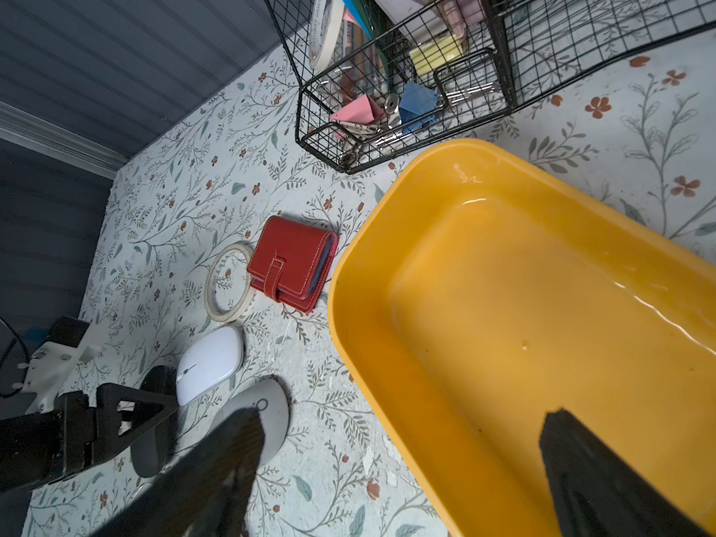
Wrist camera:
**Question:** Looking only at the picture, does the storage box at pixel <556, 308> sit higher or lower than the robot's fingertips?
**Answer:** Higher.

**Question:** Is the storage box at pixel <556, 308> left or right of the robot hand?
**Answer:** Right.

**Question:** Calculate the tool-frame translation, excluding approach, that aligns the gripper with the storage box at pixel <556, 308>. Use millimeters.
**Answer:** Right 101 mm and down 47 mm.

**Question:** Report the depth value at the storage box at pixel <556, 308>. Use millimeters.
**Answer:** 218 mm.

